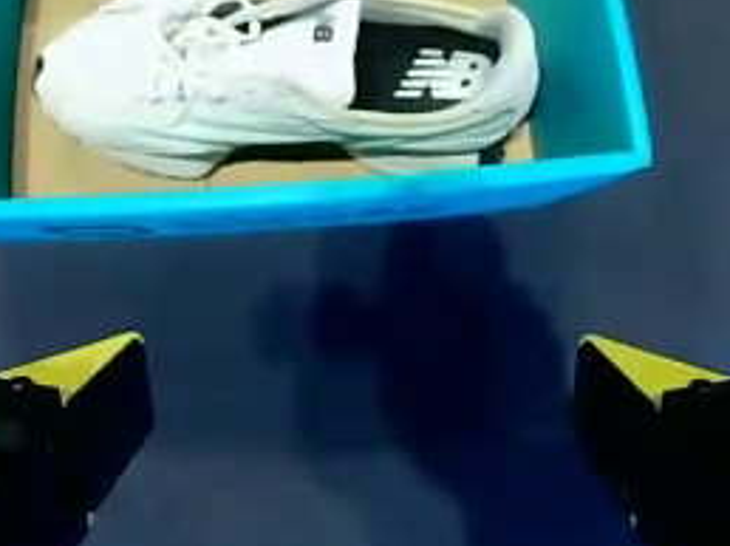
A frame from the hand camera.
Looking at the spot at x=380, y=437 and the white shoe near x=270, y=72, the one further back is the spot at x=380, y=437.
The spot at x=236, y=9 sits 276 mm from the camera.
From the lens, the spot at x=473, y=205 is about 311 mm away.
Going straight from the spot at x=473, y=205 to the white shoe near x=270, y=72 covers 127 mm.
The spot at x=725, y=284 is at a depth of 380 mm.
